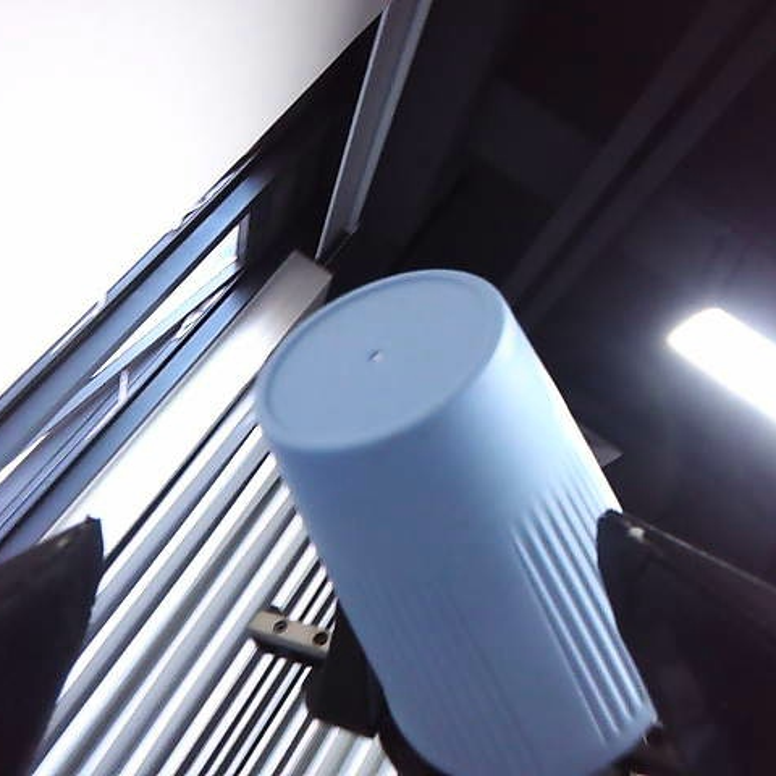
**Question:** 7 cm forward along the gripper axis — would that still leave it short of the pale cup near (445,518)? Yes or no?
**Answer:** no

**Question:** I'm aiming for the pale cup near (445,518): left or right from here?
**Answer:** right

